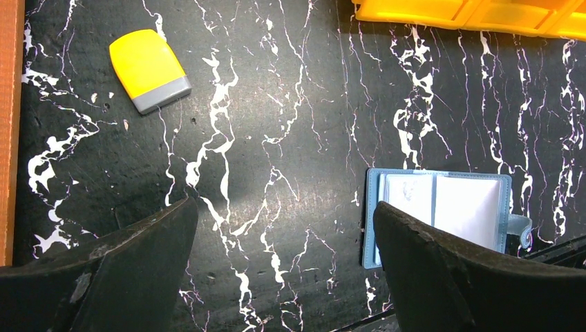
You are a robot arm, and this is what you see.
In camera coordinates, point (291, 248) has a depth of 28.4 cm.
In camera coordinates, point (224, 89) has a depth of 25.5 cm.
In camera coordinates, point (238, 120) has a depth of 26.0 cm.
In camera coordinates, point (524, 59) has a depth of 37.4 cm.
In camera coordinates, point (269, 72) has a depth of 26.7 cm.
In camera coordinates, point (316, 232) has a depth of 29.2 cm.
